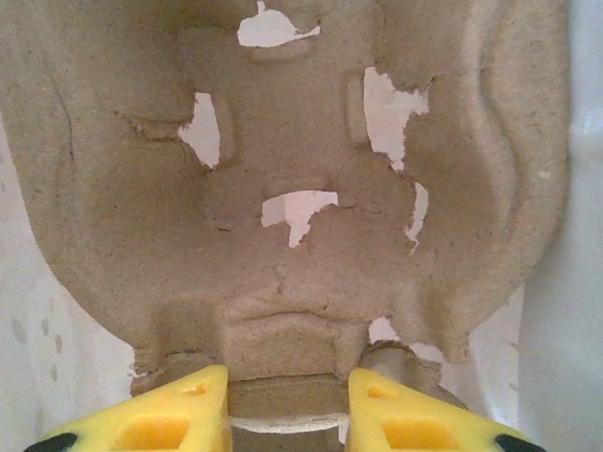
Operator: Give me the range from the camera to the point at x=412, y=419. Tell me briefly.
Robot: 7.1cm.
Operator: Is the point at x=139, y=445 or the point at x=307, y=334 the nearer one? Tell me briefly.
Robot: Going with the point at x=139, y=445.
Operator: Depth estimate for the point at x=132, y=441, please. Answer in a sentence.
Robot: That's 6.8cm.
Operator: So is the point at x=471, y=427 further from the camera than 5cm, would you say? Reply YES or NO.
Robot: YES
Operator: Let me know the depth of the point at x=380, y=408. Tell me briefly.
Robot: Close to 7.3cm.
